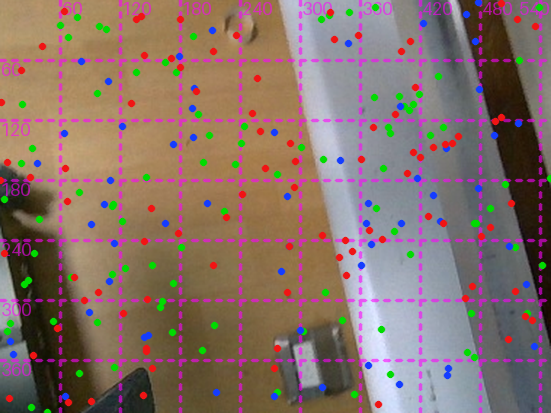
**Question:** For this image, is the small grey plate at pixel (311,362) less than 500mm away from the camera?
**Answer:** Nope.

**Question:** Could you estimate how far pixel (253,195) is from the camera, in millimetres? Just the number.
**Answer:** 1017

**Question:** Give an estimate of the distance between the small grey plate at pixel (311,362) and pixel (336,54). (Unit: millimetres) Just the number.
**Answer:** 735

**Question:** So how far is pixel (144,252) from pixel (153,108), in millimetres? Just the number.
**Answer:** 250

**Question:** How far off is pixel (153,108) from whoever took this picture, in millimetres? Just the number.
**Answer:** 1038

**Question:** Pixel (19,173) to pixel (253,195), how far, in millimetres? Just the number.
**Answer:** 381

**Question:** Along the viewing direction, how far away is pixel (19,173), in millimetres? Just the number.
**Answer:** 994

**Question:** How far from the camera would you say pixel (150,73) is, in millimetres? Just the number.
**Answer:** 1050

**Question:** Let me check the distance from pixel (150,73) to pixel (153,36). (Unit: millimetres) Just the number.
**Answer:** 66

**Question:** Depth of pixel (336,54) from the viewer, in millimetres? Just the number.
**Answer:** 291

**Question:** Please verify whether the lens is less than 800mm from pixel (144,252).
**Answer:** Nope.

